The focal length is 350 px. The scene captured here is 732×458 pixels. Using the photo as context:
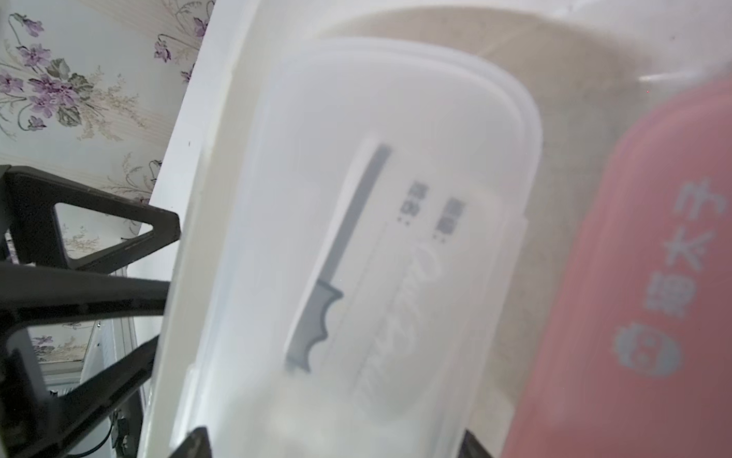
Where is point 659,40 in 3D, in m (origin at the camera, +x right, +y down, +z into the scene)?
(0.071, -0.043, 0.099)

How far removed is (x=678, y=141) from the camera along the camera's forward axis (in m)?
0.10

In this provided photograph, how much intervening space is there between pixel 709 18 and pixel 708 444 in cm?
8.9

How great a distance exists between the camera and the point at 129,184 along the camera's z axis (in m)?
0.46

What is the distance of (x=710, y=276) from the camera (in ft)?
0.29

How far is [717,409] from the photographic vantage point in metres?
0.08

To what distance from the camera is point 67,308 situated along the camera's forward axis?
0.304ft

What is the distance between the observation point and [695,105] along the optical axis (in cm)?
9.4

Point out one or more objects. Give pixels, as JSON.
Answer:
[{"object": "frosted clear plastic pencil case", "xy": [360, 273]}]

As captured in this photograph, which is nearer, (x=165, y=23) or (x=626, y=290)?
(x=626, y=290)

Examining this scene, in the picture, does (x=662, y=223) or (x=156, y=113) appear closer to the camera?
(x=662, y=223)

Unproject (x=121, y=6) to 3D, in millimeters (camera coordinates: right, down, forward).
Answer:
(-260, -219, 348)

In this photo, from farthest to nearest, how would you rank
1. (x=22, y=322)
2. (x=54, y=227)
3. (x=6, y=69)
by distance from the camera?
(x=6, y=69) > (x=54, y=227) > (x=22, y=322)

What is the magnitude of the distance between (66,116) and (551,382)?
0.52 meters

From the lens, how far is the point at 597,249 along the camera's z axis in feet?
0.34

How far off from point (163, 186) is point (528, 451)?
37.4 centimetres

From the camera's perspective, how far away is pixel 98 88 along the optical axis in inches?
14.78

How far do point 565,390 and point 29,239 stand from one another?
0.23m
